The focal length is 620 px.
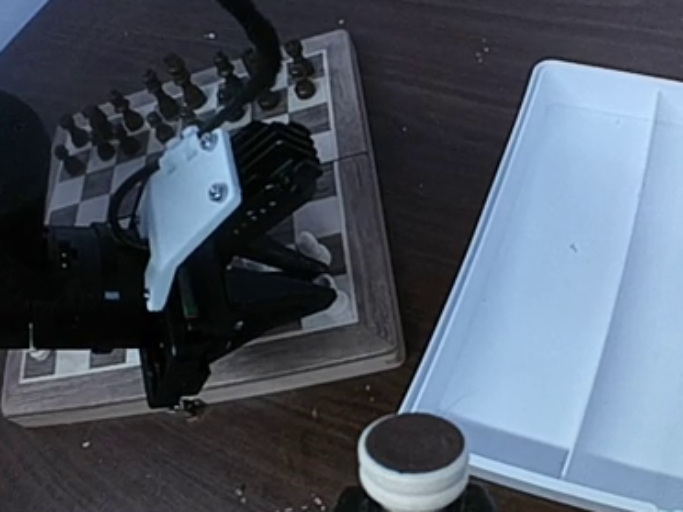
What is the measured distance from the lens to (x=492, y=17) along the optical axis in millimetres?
487

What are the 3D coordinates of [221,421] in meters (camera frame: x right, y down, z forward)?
(-0.075, 0.103, 0.375)

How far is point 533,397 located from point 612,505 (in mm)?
83

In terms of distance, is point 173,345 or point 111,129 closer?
point 173,345

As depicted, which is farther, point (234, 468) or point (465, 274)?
point (234, 468)

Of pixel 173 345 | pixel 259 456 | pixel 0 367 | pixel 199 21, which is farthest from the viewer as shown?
pixel 199 21

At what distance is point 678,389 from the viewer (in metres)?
0.30

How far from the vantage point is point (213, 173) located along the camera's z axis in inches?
9.18

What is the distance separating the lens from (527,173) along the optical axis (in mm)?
389

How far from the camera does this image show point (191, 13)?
0.62 m

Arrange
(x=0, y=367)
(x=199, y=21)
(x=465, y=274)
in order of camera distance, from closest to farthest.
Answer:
(x=465, y=274) < (x=0, y=367) < (x=199, y=21)

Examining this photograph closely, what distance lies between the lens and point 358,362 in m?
0.35

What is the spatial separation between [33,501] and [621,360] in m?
0.39

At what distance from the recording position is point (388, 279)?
365 millimetres

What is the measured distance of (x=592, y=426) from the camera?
0.31 meters

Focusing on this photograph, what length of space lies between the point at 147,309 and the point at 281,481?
14.1 centimetres

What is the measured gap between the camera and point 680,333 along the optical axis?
0.31m

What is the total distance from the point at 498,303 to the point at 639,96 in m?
0.17

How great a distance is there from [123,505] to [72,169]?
0.914ft

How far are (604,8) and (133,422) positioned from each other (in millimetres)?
483

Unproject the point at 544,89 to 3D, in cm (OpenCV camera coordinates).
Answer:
(13.7, -11.2, 39.6)

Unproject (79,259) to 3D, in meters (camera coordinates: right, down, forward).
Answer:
(-0.112, 0.004, 0.253)
